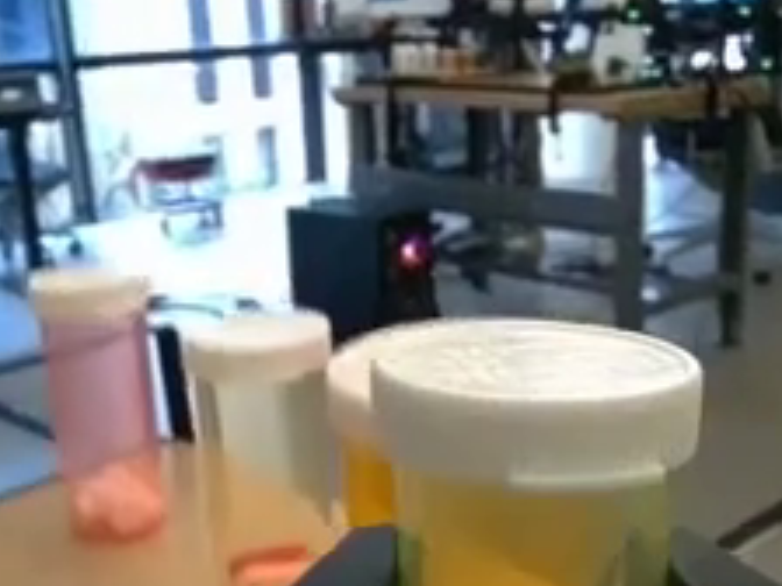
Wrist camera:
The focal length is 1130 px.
Measured end to end, the pink bottle located at column 85, row 301 is approximately 63 millimeters.
Between the pink bottle located at column 85, row 301 and the yellowish bottle located at column 535, row 413, the one that comes first in depth is the yellowish bottle.
The breadth of the pink bottle located at column 85, row 301 is about 22 millimeters.
In the real scene, the small bottle located at column 256, row 354 and the yellowish bottle located at column 535, row 413 are separated by 115 millimeters, point to point.
The picture puts the small bottle located at column 256, row 354 at a depth of 196 millimeters.
